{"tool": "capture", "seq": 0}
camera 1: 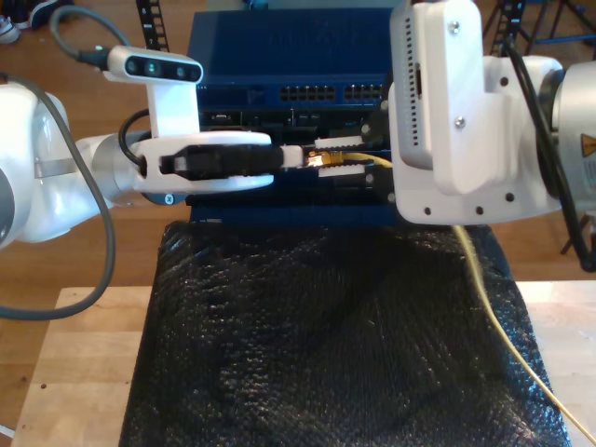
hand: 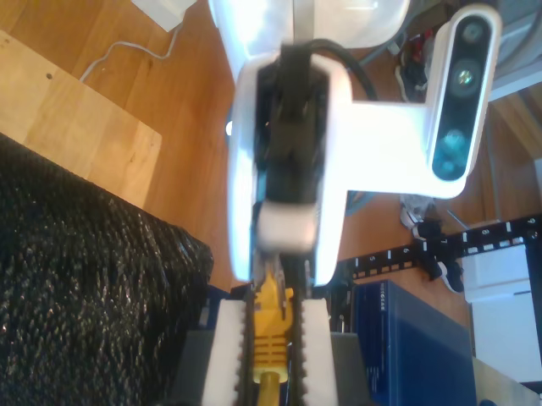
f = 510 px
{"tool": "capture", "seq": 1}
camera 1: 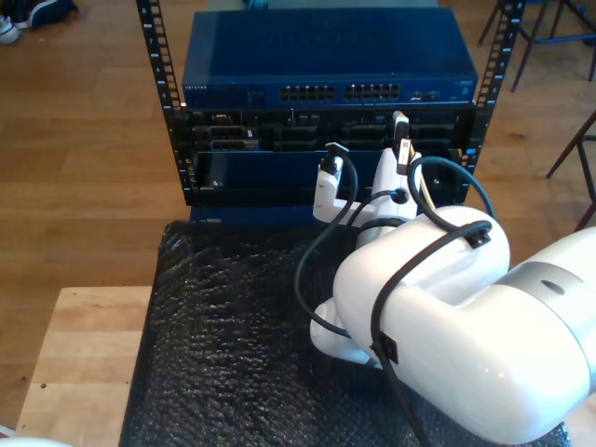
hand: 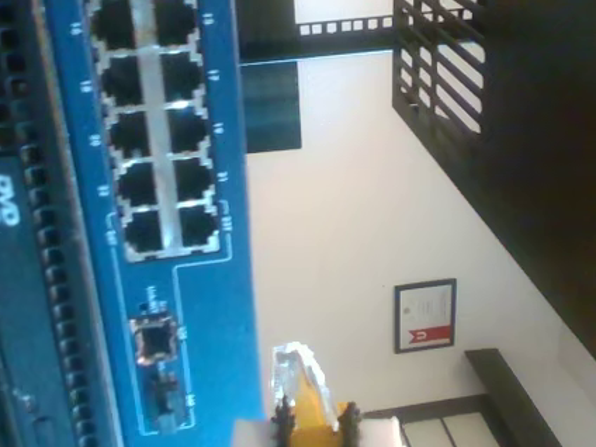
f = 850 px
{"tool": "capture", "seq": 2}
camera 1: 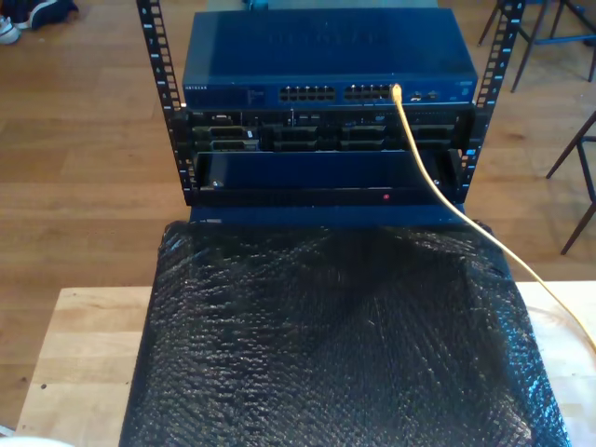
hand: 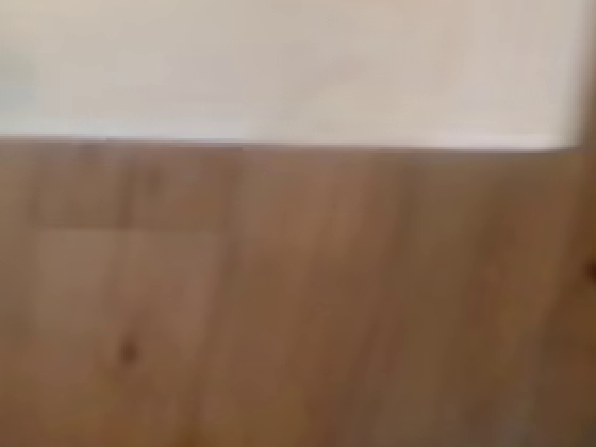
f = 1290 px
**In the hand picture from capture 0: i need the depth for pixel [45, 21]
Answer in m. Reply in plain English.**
Maybe 1.58 m.

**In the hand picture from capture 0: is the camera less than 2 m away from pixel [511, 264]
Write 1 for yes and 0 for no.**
0

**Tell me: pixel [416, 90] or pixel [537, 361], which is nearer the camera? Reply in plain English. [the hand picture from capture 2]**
pixel [416, 90]

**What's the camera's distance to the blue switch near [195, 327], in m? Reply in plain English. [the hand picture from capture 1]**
The depth is 0.25 m.

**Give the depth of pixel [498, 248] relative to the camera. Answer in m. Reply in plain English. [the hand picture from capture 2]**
Estimated at 0.59 m.

